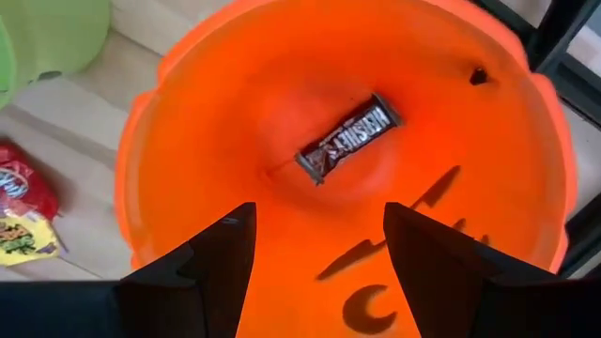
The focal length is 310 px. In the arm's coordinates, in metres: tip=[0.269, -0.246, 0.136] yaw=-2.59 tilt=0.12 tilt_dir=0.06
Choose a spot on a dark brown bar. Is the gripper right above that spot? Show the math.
Dark brown bar: at (350, 138)
Going straight down, the gripper lands at: (331, 140)
Error right in the picture ≈ 0.015 m
Error up in the picture ≈ 0.003 m
Picture right, in the arm's axes = (cos(yaw), sin(yaw)) = (cos(-2.59), sin(-2.59)) = (-0.852, -0.524)
Picture up, in the arm's axes = (-sin(yaw), cos(yaw)) = (0.524, -0.852)
Move = error right * picture right + error up * picture up = 0.015 * (-0.852, -0.524) + 0.003 * (0.524, -0.852) = (-0.011, -0.010) m
New position = tip + move = (0.269, -0.246) + (-0.011, -0.010) = (0.258, -0.256) m
Distance to move = sqrt((-0.011)^2 + (-0.010)^2) = 0.015 m
Lined up (within 0.02 m)? 0.015 < 0.02, so yes
